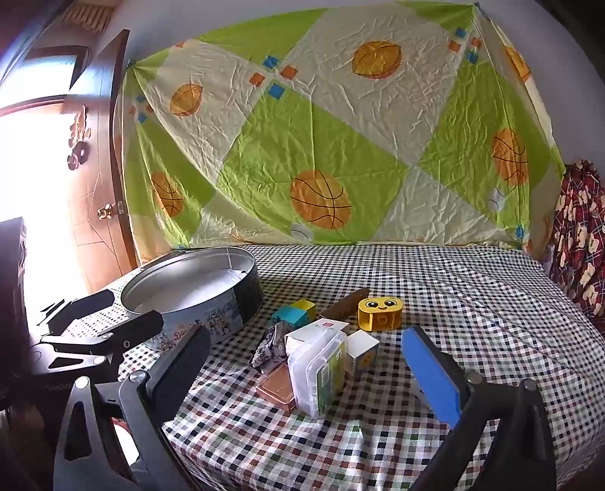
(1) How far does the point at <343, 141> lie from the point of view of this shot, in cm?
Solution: 50.1 cm, roughly.
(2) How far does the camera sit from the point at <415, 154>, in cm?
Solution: Approximately 47.2 cm.
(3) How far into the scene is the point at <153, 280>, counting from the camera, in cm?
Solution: Roughly 42.3 cm.
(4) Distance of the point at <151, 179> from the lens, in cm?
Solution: The point at <151, 179> sits about 63.9 cm away.
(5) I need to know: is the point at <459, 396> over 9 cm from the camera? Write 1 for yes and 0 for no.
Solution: 0
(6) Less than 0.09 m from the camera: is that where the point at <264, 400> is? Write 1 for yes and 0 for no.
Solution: 0
